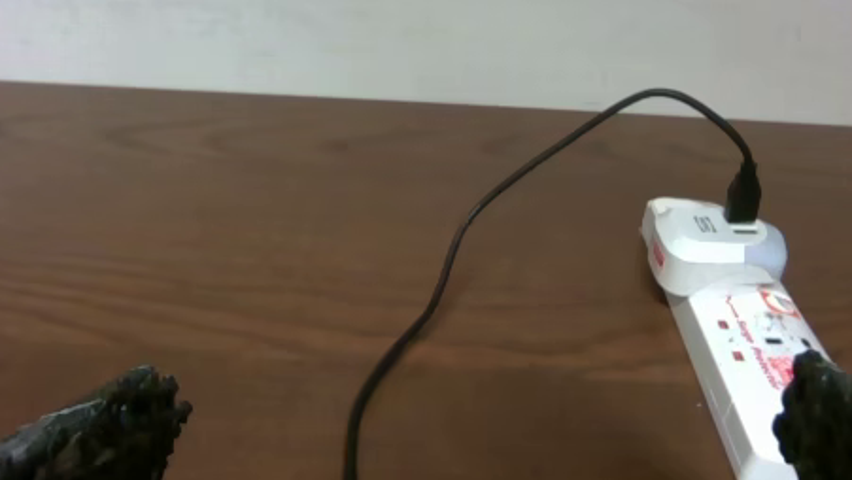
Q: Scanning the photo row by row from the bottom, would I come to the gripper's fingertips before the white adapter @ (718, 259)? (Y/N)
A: Y
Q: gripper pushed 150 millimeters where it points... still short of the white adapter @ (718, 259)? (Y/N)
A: Y
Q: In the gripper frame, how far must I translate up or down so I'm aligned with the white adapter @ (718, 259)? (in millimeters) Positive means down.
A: 97
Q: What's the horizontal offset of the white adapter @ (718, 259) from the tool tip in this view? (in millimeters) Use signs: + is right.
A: 137
